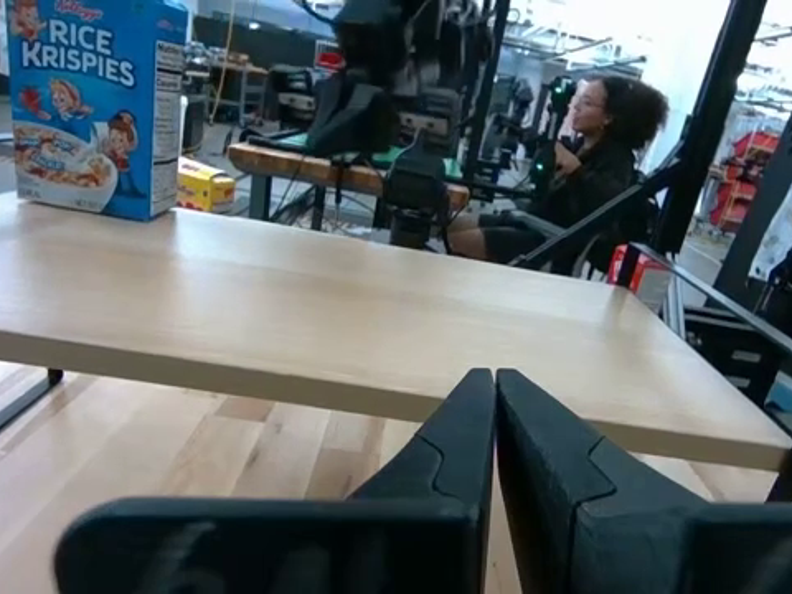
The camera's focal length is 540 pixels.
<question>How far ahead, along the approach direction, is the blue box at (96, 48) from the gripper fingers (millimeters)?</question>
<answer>211 mm</answer>
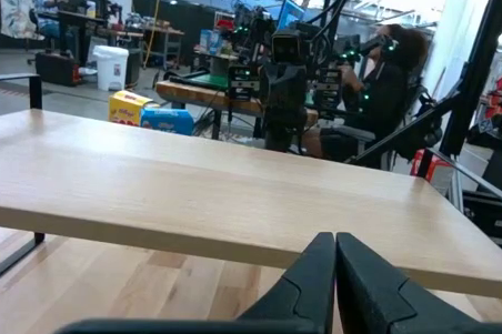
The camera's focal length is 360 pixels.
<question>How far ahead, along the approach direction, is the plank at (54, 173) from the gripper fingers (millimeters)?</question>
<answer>109 mm</answer>
